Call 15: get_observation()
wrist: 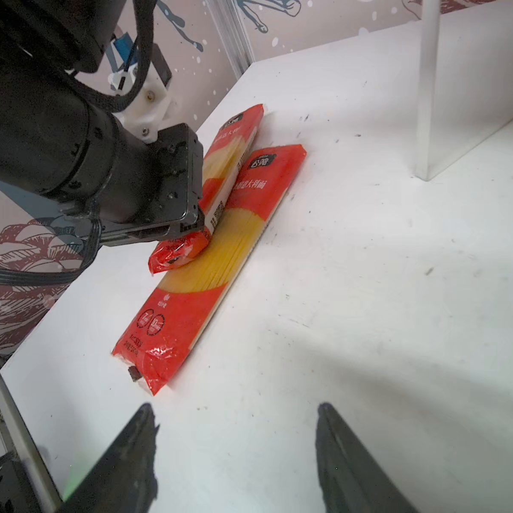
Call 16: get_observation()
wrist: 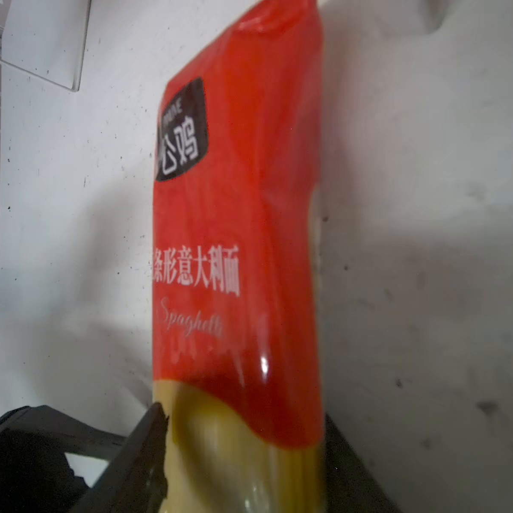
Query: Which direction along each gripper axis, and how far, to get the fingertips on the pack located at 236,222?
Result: 0.1 cm to the right; 6.0 cm up; 0.9 cm forward
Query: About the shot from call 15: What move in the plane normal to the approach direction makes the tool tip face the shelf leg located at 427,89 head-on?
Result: 14.3 cm to the right; 9.3 cm up
